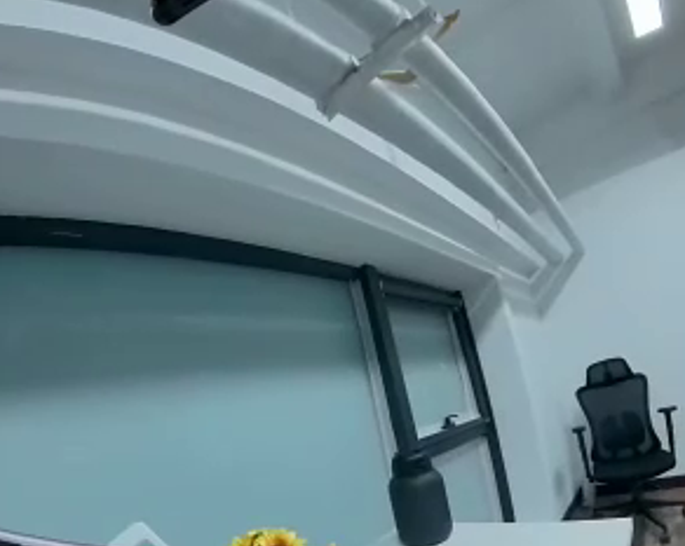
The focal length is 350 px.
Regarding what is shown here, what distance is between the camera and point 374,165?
1476 mm

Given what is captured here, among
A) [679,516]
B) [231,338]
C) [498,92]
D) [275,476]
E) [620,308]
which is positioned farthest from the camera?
[498,92]

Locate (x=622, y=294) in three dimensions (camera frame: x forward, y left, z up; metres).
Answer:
(2.372, -2.155, -0.018)

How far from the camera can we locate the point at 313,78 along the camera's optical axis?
103.6cm

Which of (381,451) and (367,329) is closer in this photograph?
(381,451)

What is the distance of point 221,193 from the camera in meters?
1.062

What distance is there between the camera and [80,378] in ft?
2.679

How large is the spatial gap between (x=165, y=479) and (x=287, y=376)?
56.3 cm

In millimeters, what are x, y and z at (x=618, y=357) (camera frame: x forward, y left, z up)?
(2274, -2126, -505)

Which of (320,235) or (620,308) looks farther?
(620,308)

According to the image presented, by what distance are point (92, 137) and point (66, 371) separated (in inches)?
23.14

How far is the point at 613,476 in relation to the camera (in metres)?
1.548

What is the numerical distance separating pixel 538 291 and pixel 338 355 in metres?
2.205

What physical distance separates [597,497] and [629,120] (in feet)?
10.185

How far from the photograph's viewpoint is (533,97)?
282.2cm

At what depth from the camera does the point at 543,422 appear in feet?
6.277

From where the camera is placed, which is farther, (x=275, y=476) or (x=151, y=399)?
(x=275, y=476)

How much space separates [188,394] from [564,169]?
3338 mm

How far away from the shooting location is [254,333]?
49.55 inches

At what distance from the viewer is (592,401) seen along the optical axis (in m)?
2.081

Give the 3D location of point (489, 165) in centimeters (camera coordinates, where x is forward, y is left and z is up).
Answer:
(305.2, -122.6, 97.5)

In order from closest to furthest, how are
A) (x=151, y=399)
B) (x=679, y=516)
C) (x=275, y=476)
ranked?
(x=151, y=399) < (x=275, y=476) < (x=679, y=516)

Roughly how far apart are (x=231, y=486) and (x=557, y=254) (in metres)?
2.812
